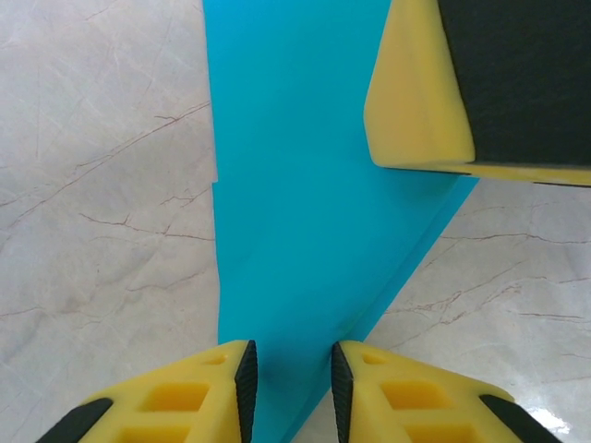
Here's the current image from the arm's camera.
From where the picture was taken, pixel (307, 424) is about 10.8 cm away.
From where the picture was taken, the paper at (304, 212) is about 11.6 cm away.
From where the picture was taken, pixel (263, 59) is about 12.6 cm away.
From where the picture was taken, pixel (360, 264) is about 11.3 cm away.
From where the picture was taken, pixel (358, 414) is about 6.7 cm away.
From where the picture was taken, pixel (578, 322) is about 10.7 cm away.
